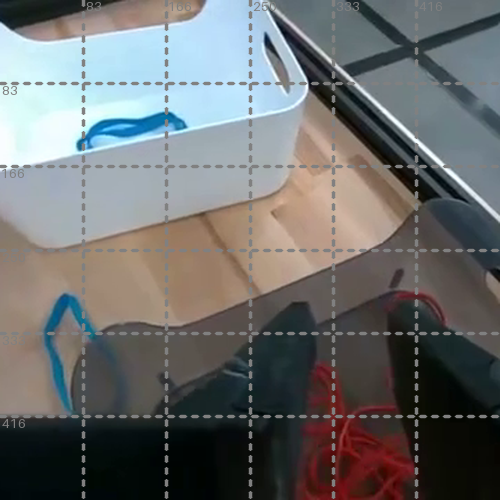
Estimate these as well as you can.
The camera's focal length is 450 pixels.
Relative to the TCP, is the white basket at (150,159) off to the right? No.
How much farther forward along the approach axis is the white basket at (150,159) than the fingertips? ~15.0 centimeters.
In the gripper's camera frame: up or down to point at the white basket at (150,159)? Up.
